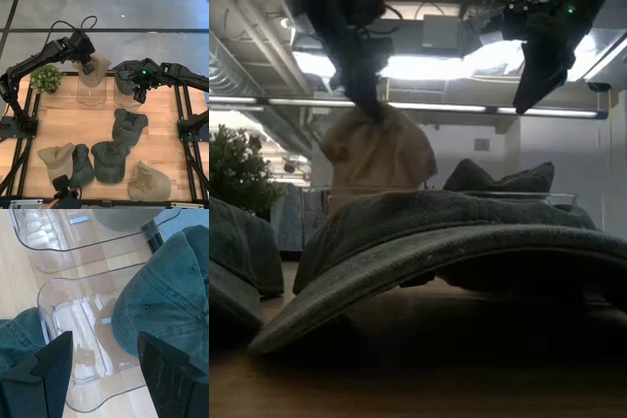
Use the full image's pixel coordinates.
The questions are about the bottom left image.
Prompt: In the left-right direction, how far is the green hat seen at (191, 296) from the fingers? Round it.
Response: Just about 11 centimeters right.

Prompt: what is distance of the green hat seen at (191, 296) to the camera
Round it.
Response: Looks like 21 centimeters.

